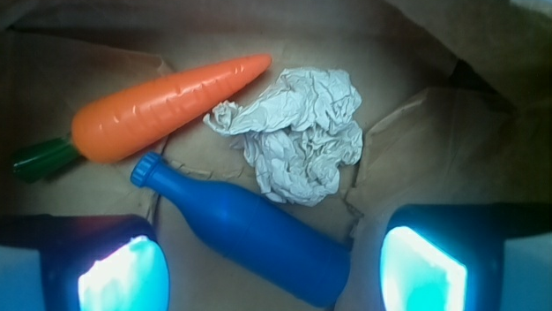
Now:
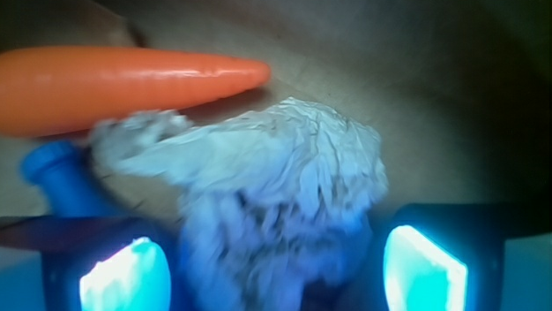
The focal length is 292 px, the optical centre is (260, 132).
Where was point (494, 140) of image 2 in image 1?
[414, 51]
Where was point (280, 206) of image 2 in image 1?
[308, 129]
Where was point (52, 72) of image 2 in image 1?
[133, 106]
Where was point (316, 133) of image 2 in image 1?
[312, 84]
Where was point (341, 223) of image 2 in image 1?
[344, 124]
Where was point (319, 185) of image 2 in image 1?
[326, 110]
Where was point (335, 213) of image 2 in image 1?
[339, 121]
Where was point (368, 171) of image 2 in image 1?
[348, 93]
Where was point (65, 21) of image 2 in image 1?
[105, 72]
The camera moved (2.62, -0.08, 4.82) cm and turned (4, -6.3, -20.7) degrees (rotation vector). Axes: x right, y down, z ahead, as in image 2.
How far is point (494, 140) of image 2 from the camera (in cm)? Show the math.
Match in image 1: (414, 51)
Lens distortion: too large to triangulate
Depth ≈ 9.0 cm
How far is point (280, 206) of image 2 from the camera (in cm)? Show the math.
Match in image 1: (308, 129)
Lens distortion: small
Corrected for the turn = (308, 129) rotated by (-4, 6.3, 20.7) degrees = (335, 173)
Parallax in x = 335 − 280 = 55 px
Pixels from centre = 335 − 260 = 75 px
Depth = (focal length × move right − pixels from centre × move ahead) ÷ parallax = (292 × 2.62 − 75 × 4.82) ÷ 55 = (765.04 − 361.5) ÷ 55 = 403.54 ÷ 55 = 7.3 cm
